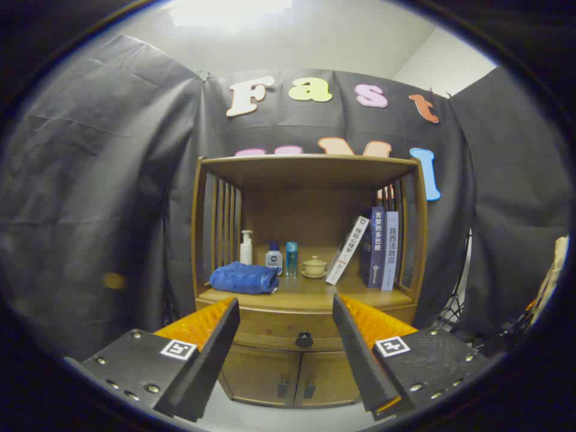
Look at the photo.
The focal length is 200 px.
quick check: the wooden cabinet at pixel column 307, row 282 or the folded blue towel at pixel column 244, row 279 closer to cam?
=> The closer one is the folded blue towel.
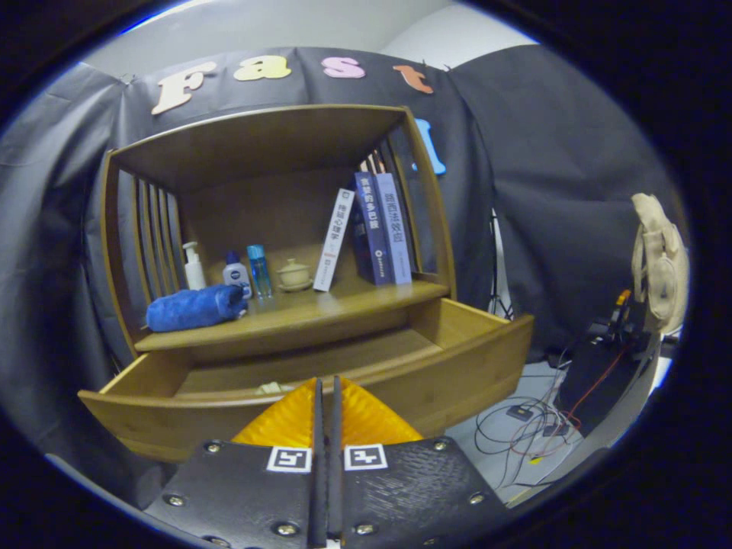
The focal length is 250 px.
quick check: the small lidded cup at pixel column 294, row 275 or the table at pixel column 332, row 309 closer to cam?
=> The closer one is the table.
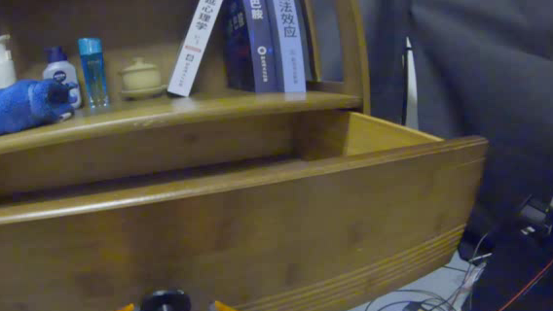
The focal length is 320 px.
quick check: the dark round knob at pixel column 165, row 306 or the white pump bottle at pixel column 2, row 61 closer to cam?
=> The closer one is the dark round knob.
